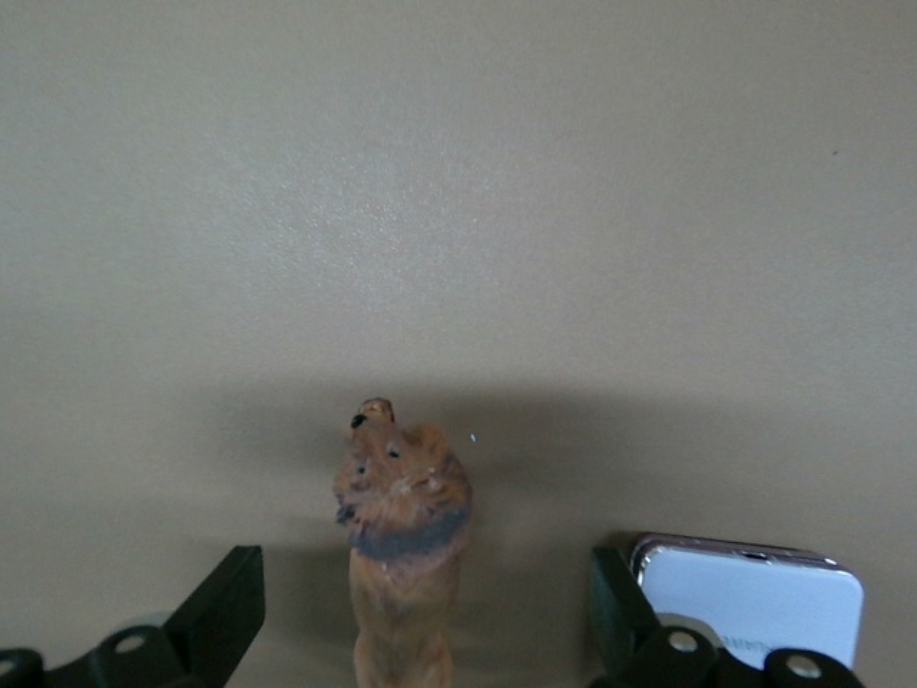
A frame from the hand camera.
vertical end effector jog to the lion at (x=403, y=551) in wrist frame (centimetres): up by 1.7
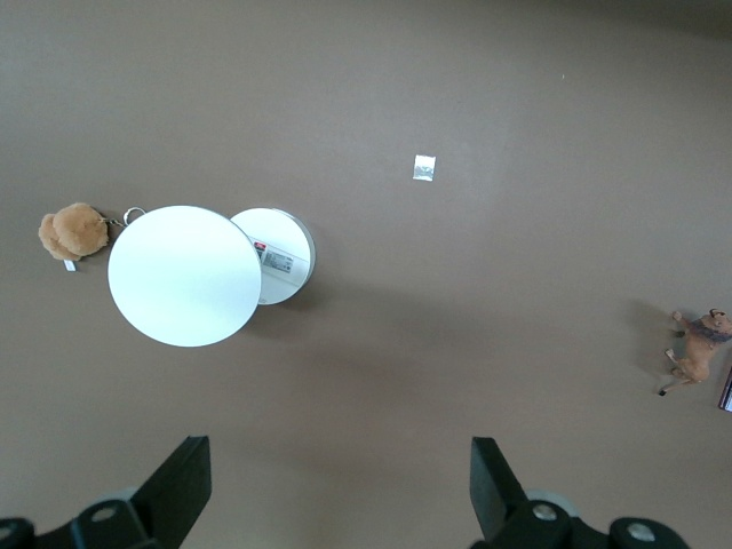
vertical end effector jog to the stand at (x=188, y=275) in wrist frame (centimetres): up by 4.9
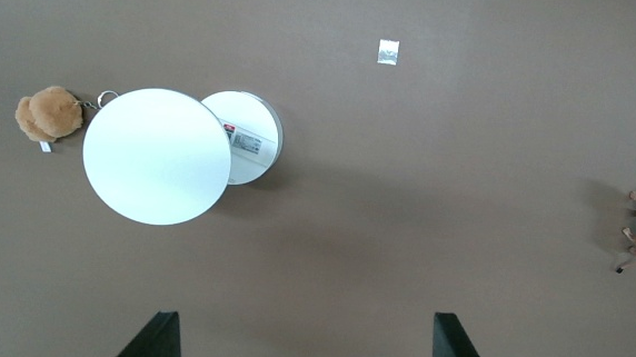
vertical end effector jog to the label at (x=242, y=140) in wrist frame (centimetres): up by 5.2
